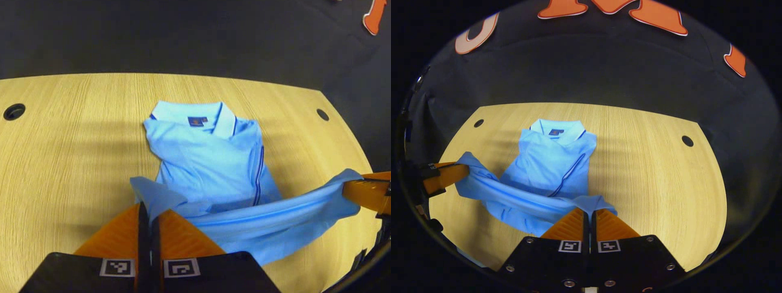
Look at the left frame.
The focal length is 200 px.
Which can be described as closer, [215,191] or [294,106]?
[215,191]

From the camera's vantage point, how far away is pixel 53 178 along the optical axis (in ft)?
0.75

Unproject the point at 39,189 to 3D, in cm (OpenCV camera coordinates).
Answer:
(-22.2, 8.2, 21.0)

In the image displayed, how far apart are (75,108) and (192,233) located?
0.35 m

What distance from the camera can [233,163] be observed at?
1.043 ft

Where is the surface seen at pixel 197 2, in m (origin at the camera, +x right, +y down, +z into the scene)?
(0.025, -0.312, 0.278)

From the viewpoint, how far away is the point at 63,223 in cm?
19.6

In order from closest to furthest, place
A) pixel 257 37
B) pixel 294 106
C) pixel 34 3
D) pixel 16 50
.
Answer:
pixel 34 3, pixel 16 50, pixel 257 37, pixel 294 106

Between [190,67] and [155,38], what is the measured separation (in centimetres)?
13.0

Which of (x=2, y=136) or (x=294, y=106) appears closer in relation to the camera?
(x=2, y=136)

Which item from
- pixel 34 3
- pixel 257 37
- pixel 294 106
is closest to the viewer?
pixel 34 3

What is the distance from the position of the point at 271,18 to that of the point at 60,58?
48.8cm

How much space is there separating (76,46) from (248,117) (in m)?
0.41

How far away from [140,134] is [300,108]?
46.5cm

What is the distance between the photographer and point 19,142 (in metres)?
0.24

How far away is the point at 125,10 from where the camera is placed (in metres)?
0.25

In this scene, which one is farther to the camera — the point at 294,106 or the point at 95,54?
the point at 294,106

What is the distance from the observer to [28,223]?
0.572 ft

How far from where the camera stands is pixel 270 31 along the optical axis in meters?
0.36

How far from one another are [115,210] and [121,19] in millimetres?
374

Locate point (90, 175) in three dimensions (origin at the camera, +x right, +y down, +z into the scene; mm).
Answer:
(-152, 53, 252)

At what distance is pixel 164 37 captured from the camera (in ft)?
1.11

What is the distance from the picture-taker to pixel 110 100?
1.163 feet
